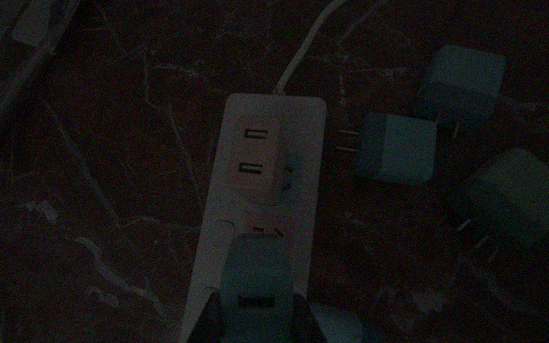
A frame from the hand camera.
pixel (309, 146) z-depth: 6.7 in
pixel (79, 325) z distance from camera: 7.4 in
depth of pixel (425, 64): 8.1 in
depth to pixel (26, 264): 8.1 in
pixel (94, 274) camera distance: 7.7 in
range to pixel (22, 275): 8.0 in
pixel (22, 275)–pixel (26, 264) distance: 0.4 in
